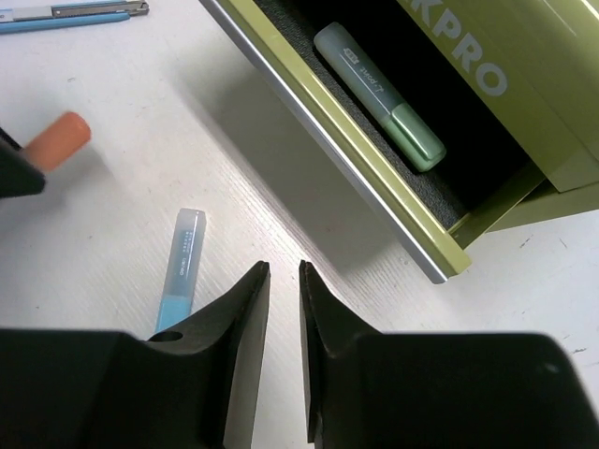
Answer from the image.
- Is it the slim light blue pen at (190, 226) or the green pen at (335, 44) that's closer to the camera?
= green pen
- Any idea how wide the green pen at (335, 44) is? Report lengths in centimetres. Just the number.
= 2.3
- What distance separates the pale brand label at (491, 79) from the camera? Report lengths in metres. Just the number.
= 0.179
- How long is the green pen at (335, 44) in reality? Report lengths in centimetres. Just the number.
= 11.7
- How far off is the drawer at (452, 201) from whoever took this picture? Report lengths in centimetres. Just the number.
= 24.8
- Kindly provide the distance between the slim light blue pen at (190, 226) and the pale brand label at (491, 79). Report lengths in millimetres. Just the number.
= 242
